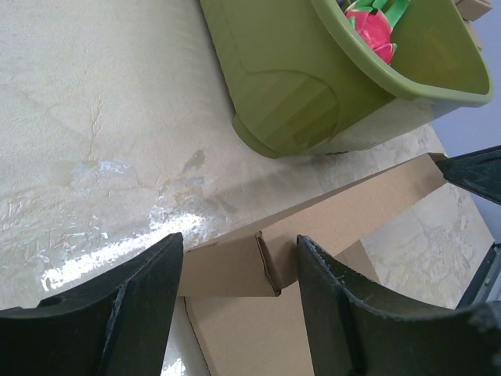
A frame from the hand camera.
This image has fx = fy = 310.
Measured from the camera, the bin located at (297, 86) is two hundred forty-six millimetres away.
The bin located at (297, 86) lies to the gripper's right.
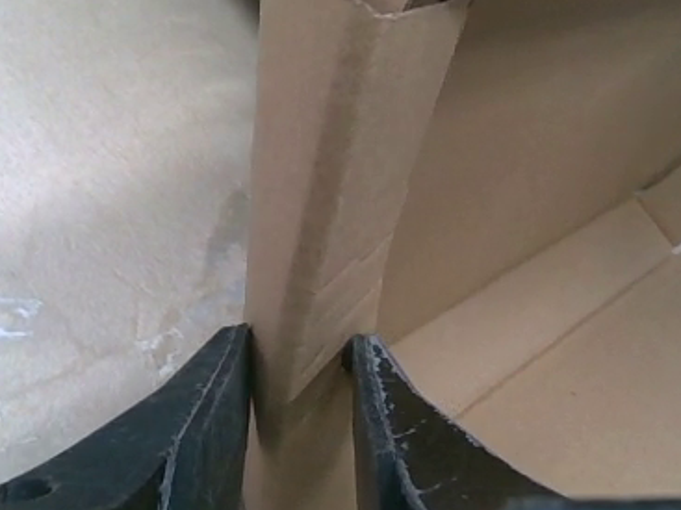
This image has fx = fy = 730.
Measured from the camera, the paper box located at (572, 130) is two hundred seven millimetres away.
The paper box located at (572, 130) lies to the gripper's right.
